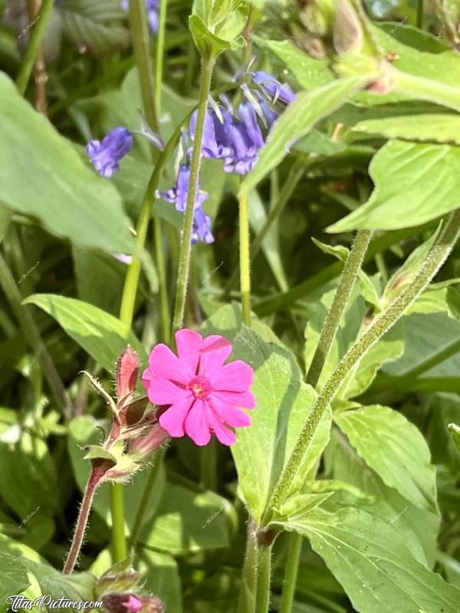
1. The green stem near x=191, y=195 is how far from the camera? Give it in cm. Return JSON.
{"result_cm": 27}
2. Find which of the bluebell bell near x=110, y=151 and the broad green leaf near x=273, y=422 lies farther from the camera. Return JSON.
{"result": "bluebell bell"}
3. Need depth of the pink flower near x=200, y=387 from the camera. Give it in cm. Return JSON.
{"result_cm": 24}
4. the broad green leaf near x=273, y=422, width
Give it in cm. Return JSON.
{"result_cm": 2}
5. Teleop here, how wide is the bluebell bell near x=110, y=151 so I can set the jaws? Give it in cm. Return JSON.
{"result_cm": 1}
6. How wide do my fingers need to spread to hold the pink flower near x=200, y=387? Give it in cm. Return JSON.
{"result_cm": 2}
